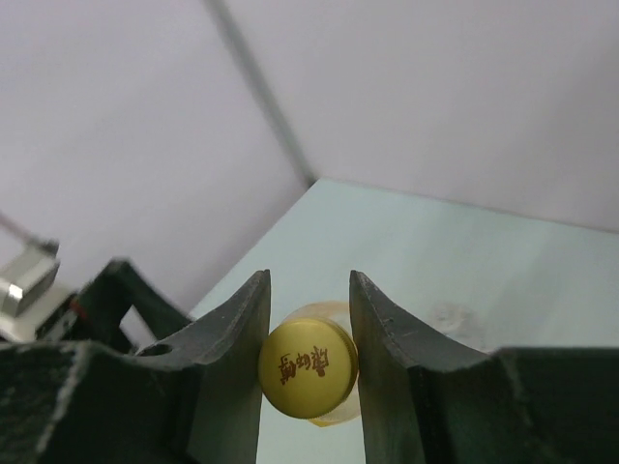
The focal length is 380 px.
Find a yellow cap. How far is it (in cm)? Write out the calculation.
Position in the image: (308, 357)
Edges: (308, 318), (308, 418)
Apparent size = 418 - 318 = 100 px
Real size: about 2.6 cm
Distance from the camera = focal length * real size / apparent size = 380 * 2.6 / 100 = 9.9 cm
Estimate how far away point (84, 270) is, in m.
0.769
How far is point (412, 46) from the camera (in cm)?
59.7
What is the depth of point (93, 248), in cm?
77.1
